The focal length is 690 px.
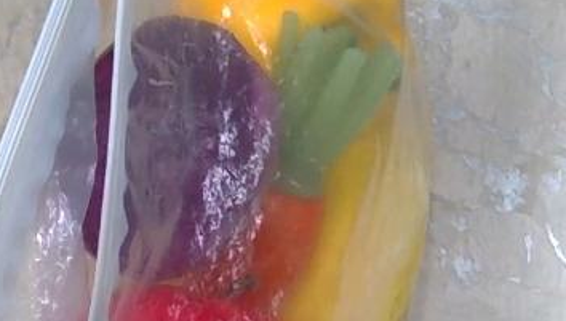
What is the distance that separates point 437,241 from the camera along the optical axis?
355mm

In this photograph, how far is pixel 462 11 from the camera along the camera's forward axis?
386 mm

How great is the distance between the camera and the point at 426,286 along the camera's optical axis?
0.348 m

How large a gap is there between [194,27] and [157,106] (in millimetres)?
27

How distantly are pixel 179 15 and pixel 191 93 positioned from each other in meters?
0.030

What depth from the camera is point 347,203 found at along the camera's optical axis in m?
0.220

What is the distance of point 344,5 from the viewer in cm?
22.2

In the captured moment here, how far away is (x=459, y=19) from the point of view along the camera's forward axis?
0.385 meters

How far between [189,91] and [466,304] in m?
0.212

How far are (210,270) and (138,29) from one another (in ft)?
0.226

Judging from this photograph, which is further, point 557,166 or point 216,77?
point 557,166

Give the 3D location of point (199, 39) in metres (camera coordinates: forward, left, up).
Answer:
(0.195, 0.024, 0.033)

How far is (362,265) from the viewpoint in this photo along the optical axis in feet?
0.752

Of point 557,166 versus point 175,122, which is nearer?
point 175,122

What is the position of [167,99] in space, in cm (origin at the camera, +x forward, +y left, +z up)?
(18.6, 3.2, 1.6)

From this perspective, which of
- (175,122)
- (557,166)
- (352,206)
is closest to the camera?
(175,122)

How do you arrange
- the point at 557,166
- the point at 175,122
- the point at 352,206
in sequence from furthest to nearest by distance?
the point at 557,166
the point at 352,206
the point at 175,122

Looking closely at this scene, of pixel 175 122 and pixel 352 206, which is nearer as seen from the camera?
pixel 175 122

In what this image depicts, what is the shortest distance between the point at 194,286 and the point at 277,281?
0.027 m

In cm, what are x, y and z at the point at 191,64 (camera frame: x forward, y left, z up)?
(19.2, 2.6, 2.6)

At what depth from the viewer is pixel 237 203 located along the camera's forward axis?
0.187 meters

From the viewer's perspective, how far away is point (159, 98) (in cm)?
18.5

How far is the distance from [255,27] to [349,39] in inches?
1.16
